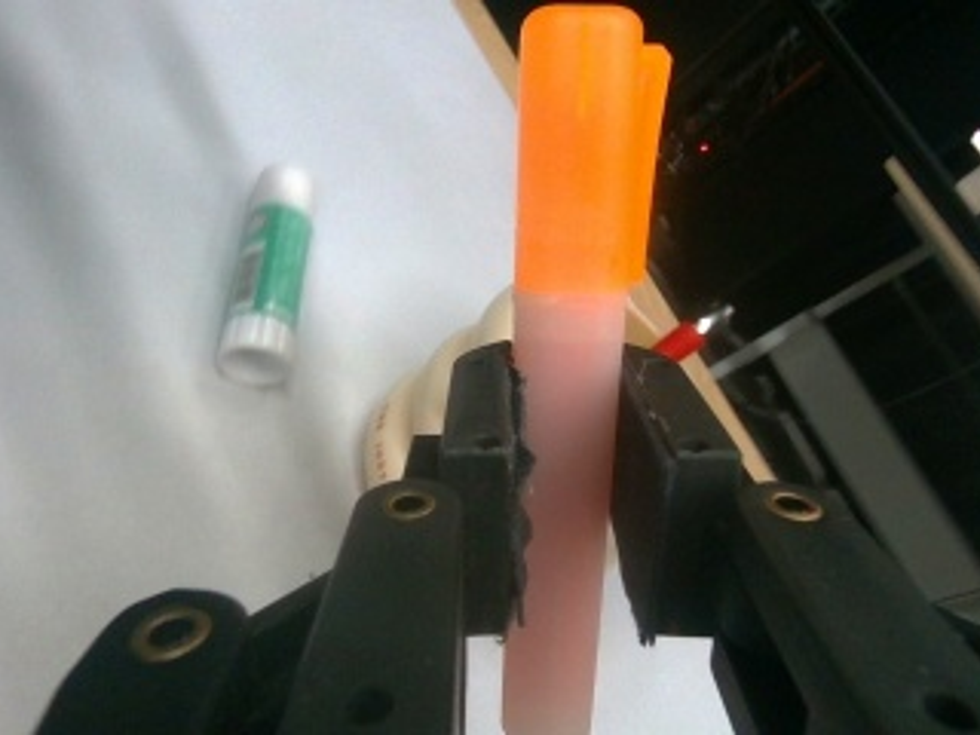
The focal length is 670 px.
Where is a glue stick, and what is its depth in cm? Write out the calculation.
Pixel: (255, 353)
Opposite edges: (235, 271), (302, 281)
Size in the image = √((302 − 235)² + (281 − 271)²) = 68 px
Actual size ≈ 2.4 cm
Depth = focal length × actual size / size in the image = 670 × 2.4 / 68 = 23.6 cm
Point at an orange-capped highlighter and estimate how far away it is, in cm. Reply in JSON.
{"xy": [592, 75], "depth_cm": 7.5}
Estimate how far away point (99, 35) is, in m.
0.278
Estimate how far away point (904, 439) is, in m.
1.564
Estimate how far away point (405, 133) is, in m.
0.396
